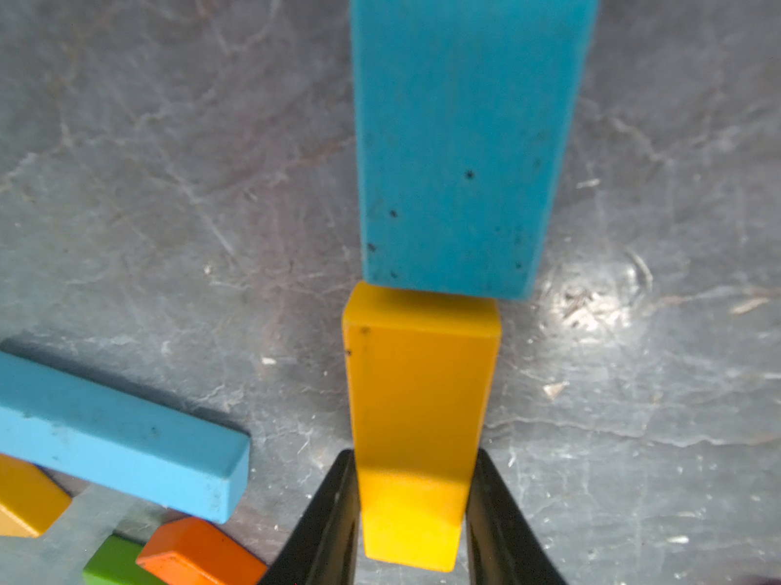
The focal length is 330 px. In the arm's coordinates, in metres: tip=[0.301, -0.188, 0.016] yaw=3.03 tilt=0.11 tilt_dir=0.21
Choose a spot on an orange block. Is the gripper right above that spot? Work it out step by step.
Orange block: at (189, 553)
Going straight down, the gripper lands at: (410, 468)
Offset right in the image ≈ -0.091 m
Offset up in the image ≈ -0.064 m
Image right, in the arm's axes = (cos(yaw), sin(yaw)) = (cos(3.03), sin(3.03)) = (-0.994, 0.111)
Image up, in the arm's axes = (-sin(yaw), cos(yaw)) = (-0.111, -0.994)
Move = offset right · image right + offset up · image up = -0.091 · (-0.994, 0.111) + (-0.064) · (-0.111, -0.994) = (0.098, 0.054) m
New position = tip + move = (0.301, -0.188) + (0.098, 0.054) = (0.399, -0.134) m
Length of the move = √(0.098² + 0.054²) = 0.112 m
Lined up (within 0.02 m)? 0.112 ≥ 0.02, so no
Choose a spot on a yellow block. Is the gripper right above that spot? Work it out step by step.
Yellow block: at (407, 433)
Going straight down, the gripper lands at: (410, 468)
Offset right in the image ≈ 0.000 m
Offset up in the image ≈ 0.026 m
Image right, in the arm's axes = (cos(yaw), sin(yaw)) = (cos(3.03), sin(3.03)) = (-0.994, 0.111)
Image up, in the arm's axes = (-sin(yaw), cos(yaw)) = (-0.111, -0.994)
Move = offset right · image right + offset up · image up = 0.000 · (-0.994, 0.111) + 0.026 · (-0.111, -0.994) = (-0.003, -0.026) m
New position = tip + move = (0.301, -0.188) + (-0.003, -0.026) = (0.298, -0.214) m
Length of the move = √((-0.003)² + (-0.026)²) = 0.026 m
Lined up (within 0.02 m)? 0.026 ≥ 0.02, so no
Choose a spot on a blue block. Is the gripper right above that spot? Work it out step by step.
Blue block: at (33, 413)
Going straight down, the gripper lands at: (410, 468)
Offset right in the image ≈ -0.110 m
Offset up in the image ≈ 0.015 m
Image right, in the arm's axes = (cos(yaw), sin(yaw)) = (cos(3.03), sin(3.03)) = (-0.994, 0.111)
Image up, in the arm's axes = (-sin(yaw), cos(yaw)) = (-0.111, -0.994)
Move = offset right · image right + offset up · image up = -0.110 · (-0.994, 0.111) + 0.015 · (-0.111, -0.994) = (0.108, -0.027) m
New position = tip + move = (0.301, -0.188) + (0.108, -0.027) = (0.409, -0.215) m
Length of the move = √(0.108² + (-0.027)²) = 0.111 m
Lined up (within 0.02 m)? 0.111 ≥ 0.02, so no
